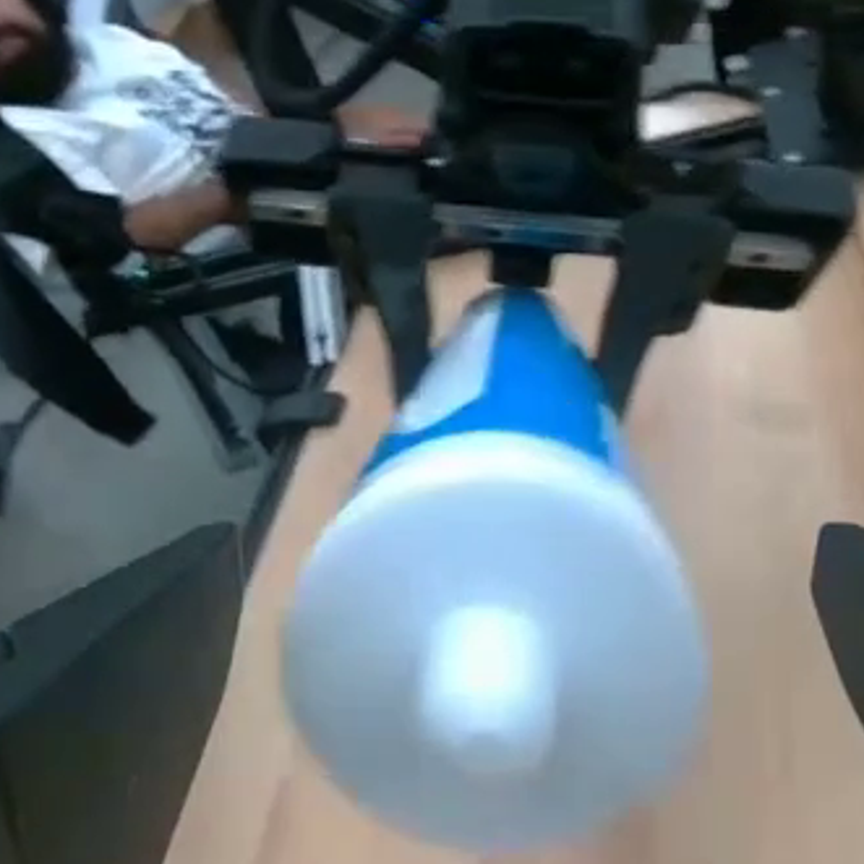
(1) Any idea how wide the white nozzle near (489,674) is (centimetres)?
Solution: 1.4 centimetres
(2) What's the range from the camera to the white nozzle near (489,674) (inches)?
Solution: 3.4 inches
